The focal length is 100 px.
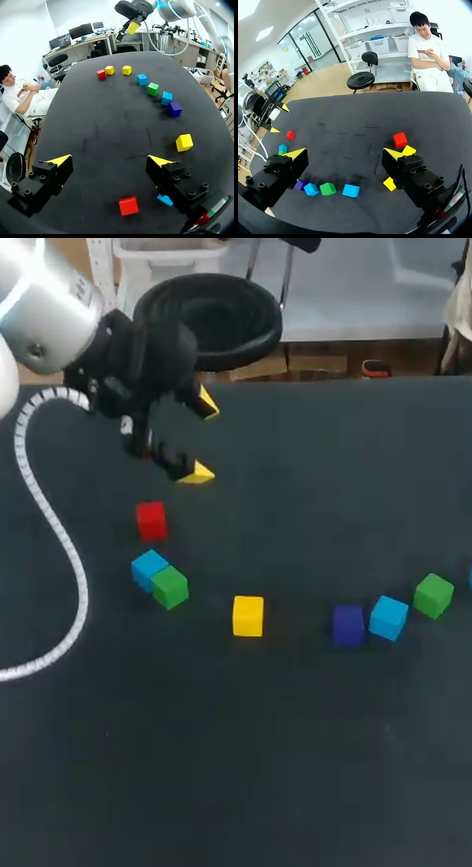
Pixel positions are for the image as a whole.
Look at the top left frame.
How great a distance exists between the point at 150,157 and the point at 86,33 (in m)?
3.074

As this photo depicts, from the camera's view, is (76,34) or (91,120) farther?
(76,34)

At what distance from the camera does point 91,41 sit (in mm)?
1760

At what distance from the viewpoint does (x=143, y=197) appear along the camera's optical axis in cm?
15.8

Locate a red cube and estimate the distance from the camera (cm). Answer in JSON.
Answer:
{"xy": [128, 205], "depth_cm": 13.1}

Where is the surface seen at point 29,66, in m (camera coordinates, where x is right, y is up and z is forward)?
(-1.875, 1.153, 1.430)

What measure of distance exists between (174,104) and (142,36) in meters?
2.641

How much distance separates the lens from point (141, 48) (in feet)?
7.460

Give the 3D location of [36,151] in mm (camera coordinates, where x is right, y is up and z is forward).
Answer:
(-258, -110, 245)

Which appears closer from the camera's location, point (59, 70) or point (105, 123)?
point (105, 123)

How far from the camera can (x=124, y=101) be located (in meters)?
0.325

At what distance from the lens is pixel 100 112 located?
12.25 inches

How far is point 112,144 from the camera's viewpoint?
242mm

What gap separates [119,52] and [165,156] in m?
2.486

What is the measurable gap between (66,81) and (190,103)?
0.574 meters

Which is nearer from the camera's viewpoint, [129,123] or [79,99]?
[129,123]

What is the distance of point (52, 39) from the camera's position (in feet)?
6.290

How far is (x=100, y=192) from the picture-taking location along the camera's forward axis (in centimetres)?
17.3
